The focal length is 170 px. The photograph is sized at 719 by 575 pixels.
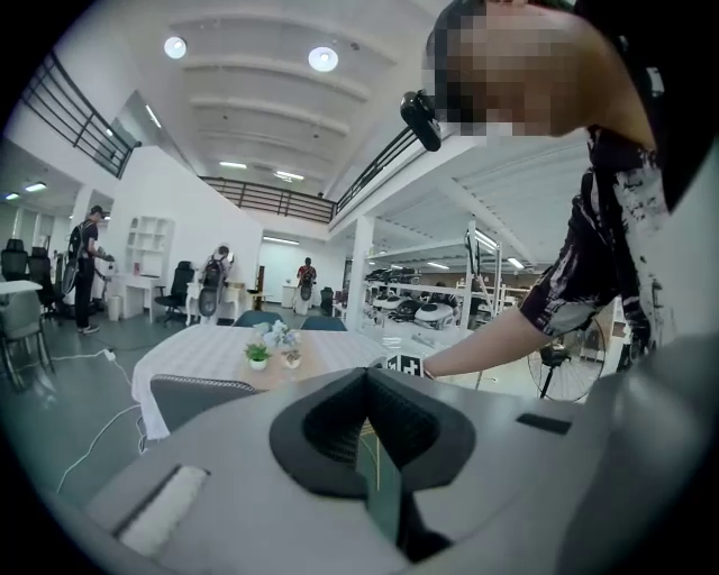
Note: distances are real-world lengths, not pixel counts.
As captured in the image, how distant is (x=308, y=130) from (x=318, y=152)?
1.106m

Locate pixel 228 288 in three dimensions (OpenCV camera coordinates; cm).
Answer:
(-238.6, 4.8, 259.6)

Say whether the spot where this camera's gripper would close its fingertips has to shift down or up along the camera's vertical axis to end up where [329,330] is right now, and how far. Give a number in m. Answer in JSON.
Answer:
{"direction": "down", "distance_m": 0.301}

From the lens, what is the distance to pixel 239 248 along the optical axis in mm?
2945

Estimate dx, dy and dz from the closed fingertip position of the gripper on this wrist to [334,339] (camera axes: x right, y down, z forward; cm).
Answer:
(-18.7, 30.5, 96.8)

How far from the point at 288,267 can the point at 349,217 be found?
331.8 cm

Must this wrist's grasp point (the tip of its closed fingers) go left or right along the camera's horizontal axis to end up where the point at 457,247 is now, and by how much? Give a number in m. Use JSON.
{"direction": "right", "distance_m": 0.902}

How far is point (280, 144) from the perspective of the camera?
4.852 m

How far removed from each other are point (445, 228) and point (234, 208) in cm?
463.3

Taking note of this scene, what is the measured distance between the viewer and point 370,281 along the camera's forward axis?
8.884 feet

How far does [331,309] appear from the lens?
5875 millimetres

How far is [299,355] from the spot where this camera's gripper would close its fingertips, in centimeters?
64.0

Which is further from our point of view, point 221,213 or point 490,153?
point 221,213

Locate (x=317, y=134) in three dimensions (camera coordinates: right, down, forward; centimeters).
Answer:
(-151.9, -522.9, 460.1)

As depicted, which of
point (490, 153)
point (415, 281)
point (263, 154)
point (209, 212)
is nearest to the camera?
point (490, 153)

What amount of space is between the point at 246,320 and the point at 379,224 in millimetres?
3421

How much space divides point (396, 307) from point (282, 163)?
776.1 centimetres

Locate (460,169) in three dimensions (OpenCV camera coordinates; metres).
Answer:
(1.034, -1.225, 1.425)

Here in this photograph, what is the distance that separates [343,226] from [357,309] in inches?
88.46

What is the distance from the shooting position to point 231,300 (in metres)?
2.623

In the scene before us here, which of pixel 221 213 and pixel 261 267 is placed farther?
pixel 261 267

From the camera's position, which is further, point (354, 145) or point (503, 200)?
point (354, 145)

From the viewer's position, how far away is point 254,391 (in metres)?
0.353

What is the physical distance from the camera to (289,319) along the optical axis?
420.6 cm

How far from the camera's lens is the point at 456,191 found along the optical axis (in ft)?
6.467

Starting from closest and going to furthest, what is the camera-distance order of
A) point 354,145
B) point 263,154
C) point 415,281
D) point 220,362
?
1. point 220,362
2. point 415,281
3. point 354,145
4. point 263,154

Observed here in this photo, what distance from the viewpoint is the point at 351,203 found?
3379mm
